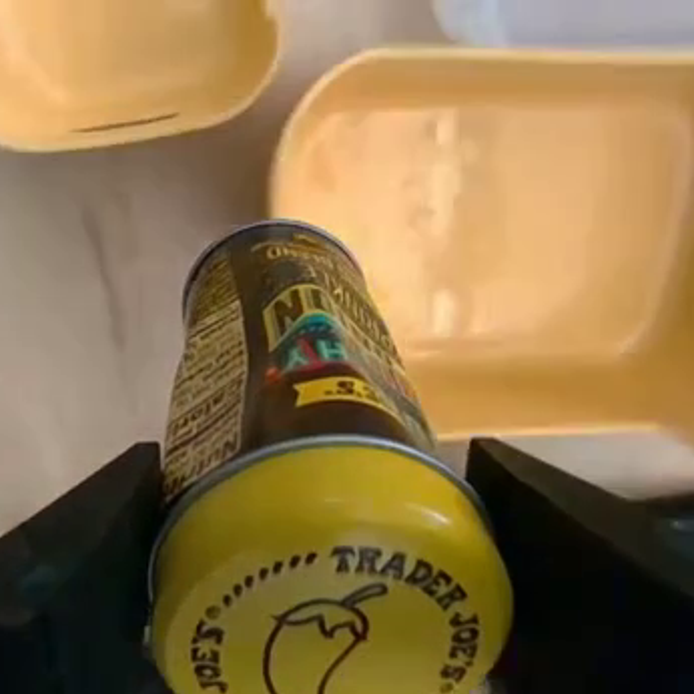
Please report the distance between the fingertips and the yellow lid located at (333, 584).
Approximately 1.3 inches
